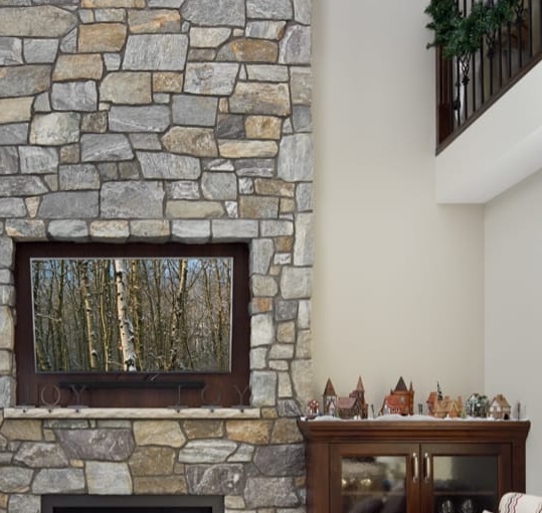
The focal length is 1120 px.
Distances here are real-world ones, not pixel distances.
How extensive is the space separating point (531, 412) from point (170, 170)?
95.6 inches

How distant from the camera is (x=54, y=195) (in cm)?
642

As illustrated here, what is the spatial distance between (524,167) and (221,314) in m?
1.89

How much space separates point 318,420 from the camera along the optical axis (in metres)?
6.26

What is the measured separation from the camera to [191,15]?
21.6 feet

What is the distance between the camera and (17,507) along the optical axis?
20.6 ft

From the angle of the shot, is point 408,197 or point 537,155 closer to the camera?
point 537,155

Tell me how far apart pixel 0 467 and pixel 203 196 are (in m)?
1.95

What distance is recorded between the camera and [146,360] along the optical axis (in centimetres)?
659

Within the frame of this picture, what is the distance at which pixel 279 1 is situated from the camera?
6.64 m

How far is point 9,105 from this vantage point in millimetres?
6419

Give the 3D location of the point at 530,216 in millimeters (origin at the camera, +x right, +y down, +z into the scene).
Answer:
(1403, -220, 6342)

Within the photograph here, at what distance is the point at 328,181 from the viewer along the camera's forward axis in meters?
6.92

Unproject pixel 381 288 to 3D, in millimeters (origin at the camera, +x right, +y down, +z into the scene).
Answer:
(661, 191, 6942)

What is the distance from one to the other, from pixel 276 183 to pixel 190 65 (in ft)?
2.81

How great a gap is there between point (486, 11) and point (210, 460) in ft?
9.51

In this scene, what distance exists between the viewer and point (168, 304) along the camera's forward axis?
259 inches

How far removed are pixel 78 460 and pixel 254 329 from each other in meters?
1.26

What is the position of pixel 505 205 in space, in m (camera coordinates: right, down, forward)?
(1.35, -0.30, 6.72)
